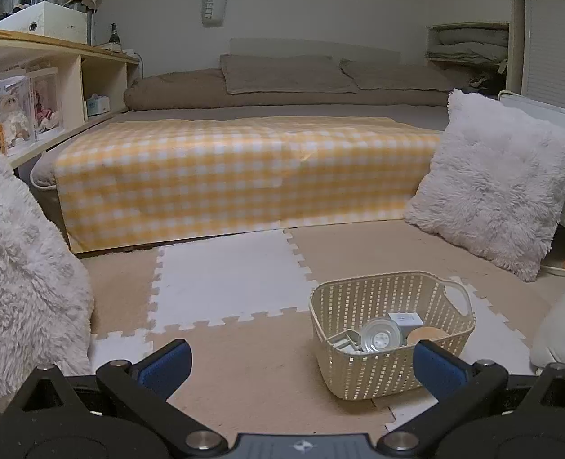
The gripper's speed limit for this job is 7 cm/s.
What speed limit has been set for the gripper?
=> 7 cm/s
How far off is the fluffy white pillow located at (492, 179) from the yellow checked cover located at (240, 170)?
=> approximately 53.2 centimetres
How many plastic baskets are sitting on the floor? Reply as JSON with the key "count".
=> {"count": 1}
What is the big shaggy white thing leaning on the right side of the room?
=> A fluffy pillow
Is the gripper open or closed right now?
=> The gripper is open.
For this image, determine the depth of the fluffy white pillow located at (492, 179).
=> approximately 60.6 centimetres
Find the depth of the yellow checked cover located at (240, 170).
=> approximately 68.5 centimetres
